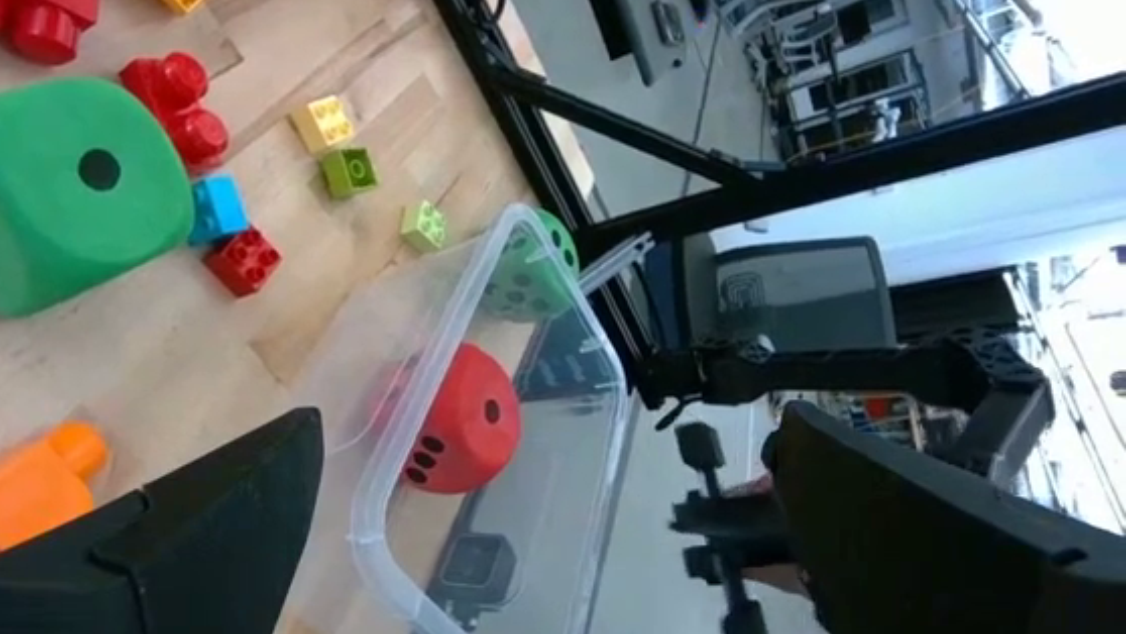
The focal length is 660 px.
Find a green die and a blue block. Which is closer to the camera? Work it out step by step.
Green die: pixel (43, 180), depth ≈ 24.3 cm
Blue block: pixel (218, 202), depth ≈ 36.1 cm
Compare the depths: 24.3 < 36.1
Answer: green die
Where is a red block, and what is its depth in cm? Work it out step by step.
Location: (245, 259)
Edges: (221, 282), (266, 242)
Span in pixels = √((266 − 221)² + (282 − 242)²) = 60 px
Real span ≈ 3.6 cm
Distance from the camera = focal length × real span ÷ span in pixels = 660 × 3.6 ÷ 60 = 39.6 cm
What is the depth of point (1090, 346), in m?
4.255
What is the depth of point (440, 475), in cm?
45.1
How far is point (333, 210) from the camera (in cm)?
48.3
